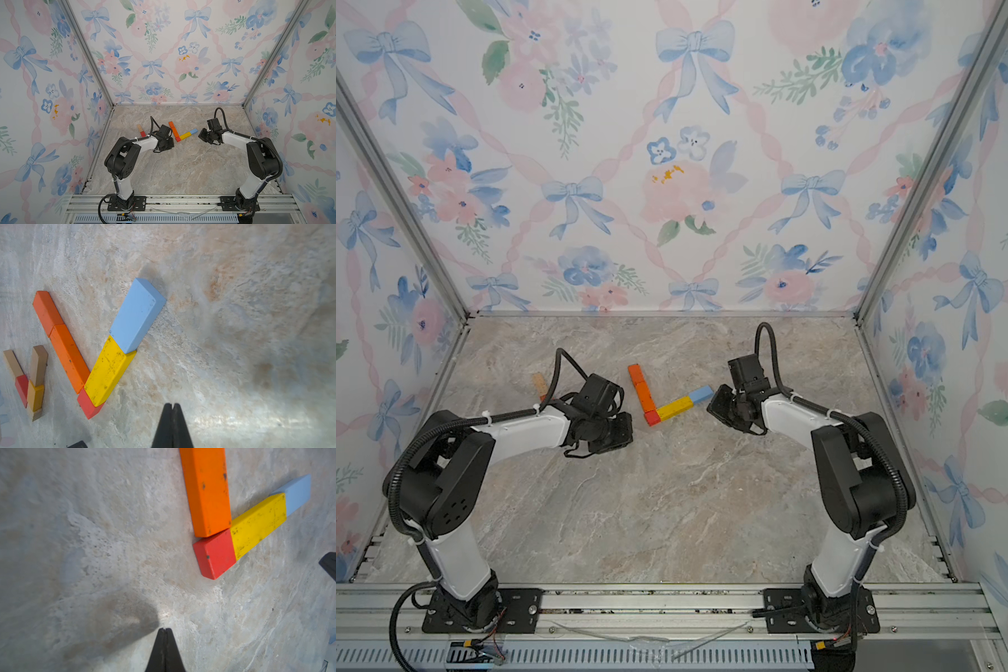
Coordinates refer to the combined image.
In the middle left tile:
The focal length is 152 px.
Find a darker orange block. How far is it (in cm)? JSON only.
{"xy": [47, 311], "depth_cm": 21.5}
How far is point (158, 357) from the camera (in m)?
0.145
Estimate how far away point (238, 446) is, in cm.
11.6
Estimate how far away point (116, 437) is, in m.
0.195
